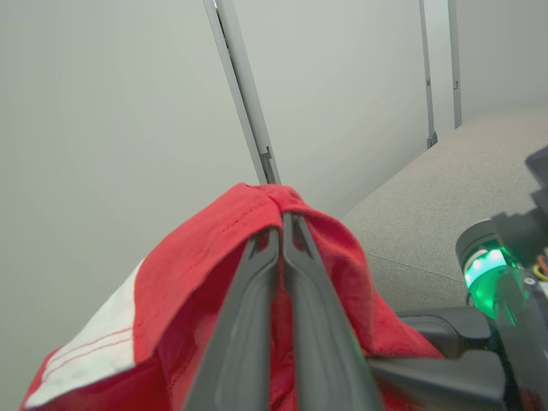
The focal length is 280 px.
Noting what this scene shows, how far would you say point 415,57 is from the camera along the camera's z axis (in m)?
1.282

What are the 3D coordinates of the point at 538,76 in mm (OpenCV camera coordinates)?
(1088, -532, 1037)

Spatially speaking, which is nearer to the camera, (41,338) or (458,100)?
(41,338)

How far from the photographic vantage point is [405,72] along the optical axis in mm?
1231

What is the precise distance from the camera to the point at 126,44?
510mm

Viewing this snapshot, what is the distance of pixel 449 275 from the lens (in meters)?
0.391

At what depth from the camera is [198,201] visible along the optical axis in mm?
646

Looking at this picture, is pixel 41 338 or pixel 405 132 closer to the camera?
pixel 41 338

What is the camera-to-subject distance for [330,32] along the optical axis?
2.825ft

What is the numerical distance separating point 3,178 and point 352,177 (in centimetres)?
95.2

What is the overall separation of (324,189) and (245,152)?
348mm

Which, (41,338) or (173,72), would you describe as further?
(173,72)

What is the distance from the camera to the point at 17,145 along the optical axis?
43.1 cm

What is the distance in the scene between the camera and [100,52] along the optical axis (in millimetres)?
485

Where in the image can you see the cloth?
(262, 207)

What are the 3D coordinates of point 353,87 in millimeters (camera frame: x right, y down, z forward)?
(286, -428, 978)

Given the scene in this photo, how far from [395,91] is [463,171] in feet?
2.441

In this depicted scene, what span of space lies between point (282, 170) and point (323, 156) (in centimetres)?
19.5
